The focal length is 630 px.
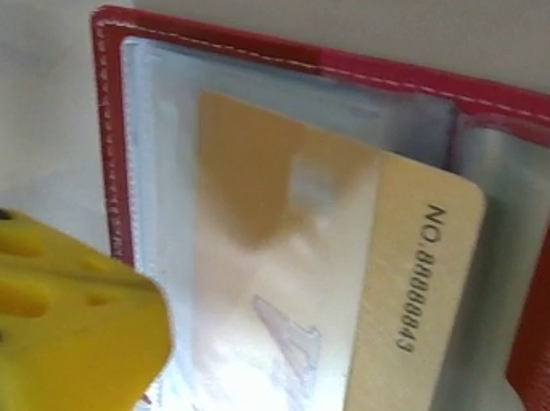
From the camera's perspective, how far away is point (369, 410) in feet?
0.369

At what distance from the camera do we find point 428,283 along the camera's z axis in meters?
0.096

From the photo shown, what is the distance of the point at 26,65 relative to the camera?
17.3 cm

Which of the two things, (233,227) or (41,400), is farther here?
(233,227)

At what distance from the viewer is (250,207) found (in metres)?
0.116

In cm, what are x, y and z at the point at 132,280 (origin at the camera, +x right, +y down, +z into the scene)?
(-2.7, 1.4, 11.9)

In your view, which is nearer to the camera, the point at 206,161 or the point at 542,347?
the point at 542,347

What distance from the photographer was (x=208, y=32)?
0.396ft

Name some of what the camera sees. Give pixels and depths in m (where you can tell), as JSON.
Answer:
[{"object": "clear sleeves", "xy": [158, 106]}, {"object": "credit card", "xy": [295, 299], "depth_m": 0.117}]

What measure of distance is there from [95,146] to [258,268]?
65mm

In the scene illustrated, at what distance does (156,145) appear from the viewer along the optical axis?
0.429 feet

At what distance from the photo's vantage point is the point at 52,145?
0.579 feet

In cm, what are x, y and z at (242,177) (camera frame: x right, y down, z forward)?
(-0.6, -0.5, 11.5)

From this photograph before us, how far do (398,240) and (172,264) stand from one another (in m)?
0.059

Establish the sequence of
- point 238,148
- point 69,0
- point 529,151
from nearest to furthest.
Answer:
point 529,151 < point 238,148 < point 69,0

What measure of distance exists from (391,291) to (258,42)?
4.9 cm

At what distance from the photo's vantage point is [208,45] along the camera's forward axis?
120mm

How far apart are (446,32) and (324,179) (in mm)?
28
